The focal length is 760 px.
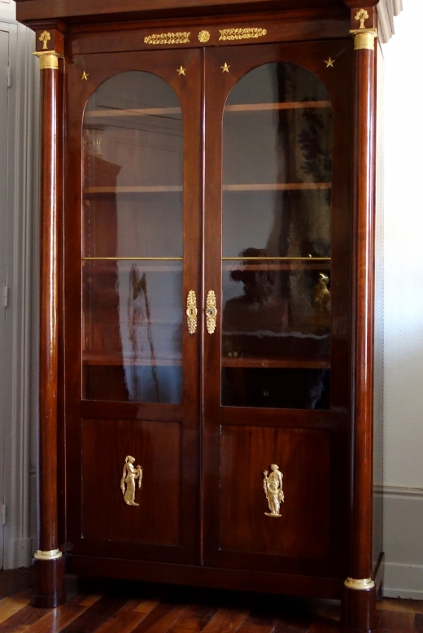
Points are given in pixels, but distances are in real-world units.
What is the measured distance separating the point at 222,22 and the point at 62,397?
143 centimetres

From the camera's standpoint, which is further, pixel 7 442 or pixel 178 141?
pixel 7 442

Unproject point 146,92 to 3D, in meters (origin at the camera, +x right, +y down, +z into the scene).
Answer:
(-0.23, -0.79, 2.69)

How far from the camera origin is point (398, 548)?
294 cm

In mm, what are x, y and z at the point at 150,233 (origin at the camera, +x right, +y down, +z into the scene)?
(-216, -295, 2714)

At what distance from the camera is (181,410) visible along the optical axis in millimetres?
2674

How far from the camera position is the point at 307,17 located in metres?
2.51

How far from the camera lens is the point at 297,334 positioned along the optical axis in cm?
260

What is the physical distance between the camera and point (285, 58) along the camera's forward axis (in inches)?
100

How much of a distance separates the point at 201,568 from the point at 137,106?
5.38 ft

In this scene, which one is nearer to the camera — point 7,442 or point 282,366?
point 282,366

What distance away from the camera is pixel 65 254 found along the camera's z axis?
9.04 feet

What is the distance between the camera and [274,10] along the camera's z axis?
2527mm

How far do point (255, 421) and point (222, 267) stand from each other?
539 millimetres

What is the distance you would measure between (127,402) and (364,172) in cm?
114

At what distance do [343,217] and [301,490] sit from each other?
93cm

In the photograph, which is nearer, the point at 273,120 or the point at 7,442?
the point at 273,120

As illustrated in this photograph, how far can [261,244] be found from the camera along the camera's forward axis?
2625 mm

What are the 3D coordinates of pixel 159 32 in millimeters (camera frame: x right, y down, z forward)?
(-180, -988, 2637)

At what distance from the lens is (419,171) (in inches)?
114

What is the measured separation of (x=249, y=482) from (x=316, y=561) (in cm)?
34
